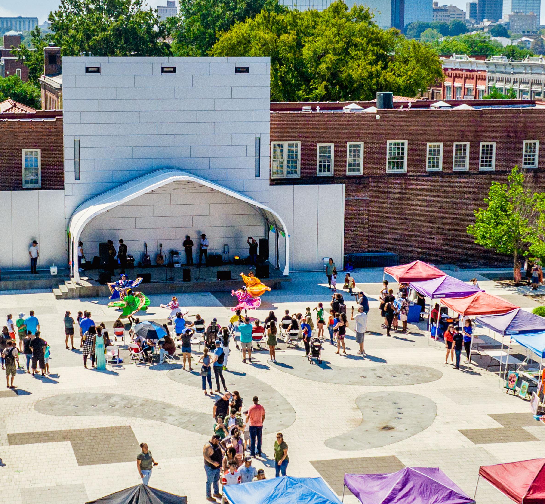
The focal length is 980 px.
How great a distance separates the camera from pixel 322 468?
73.6 ft

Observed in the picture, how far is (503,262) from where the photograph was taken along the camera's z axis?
158ft

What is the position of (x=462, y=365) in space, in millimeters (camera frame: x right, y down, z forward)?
(5978, 3560, 30807)

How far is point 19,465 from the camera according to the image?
22426 mm

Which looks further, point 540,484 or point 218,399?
point 218,399

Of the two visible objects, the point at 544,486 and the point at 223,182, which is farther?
the point at 223,182

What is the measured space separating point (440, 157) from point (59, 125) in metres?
17.7

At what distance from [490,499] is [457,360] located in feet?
31.2

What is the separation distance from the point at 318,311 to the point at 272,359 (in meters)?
2.80

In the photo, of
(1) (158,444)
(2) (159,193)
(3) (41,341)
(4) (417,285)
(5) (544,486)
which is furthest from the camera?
(2) (159,193)

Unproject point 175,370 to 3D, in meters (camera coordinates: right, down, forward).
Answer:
(-2.95, 3.61, 29.90)

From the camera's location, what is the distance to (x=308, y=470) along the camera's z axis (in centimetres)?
2232

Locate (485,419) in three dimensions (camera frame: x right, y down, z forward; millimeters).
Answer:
(5625, 4429, 25832)

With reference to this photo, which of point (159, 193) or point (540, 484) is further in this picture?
point (159, 193)

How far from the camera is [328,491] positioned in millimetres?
17906

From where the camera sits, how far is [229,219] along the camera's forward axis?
1713 inches

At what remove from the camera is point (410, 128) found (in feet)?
150

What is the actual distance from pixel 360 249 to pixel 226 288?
844 cm

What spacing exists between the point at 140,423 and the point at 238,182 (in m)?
19.5

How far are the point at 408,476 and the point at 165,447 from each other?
7.64 metres

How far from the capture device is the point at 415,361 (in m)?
31.1

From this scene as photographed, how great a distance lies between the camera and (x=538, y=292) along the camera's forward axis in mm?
41520

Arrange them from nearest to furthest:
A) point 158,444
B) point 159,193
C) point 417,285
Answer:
1. point 158,444
2. point 417,285
3. point 159,193
